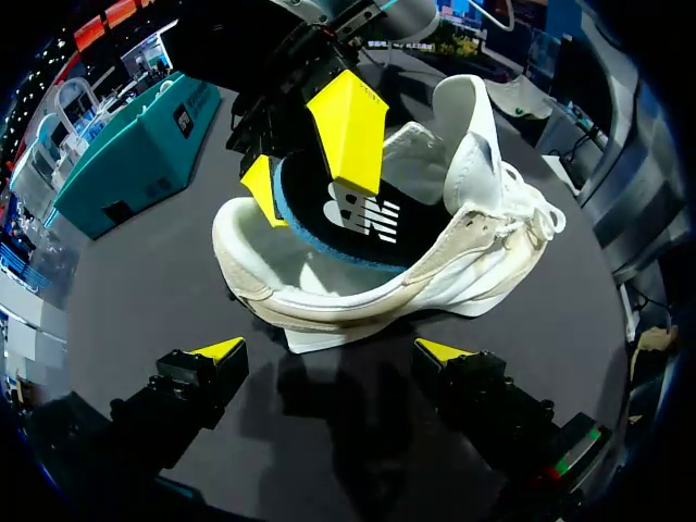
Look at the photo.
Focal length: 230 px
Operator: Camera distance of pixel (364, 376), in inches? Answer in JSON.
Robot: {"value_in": 6.4}
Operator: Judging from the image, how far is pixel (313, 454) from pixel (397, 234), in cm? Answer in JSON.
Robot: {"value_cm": 17.5}
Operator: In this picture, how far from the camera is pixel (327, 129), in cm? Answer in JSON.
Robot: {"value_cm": 6.7}
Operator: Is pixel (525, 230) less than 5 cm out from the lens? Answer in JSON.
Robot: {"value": false}
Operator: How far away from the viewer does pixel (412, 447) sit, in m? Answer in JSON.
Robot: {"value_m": 0.130}
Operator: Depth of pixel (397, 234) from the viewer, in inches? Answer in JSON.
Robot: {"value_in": 4.1}
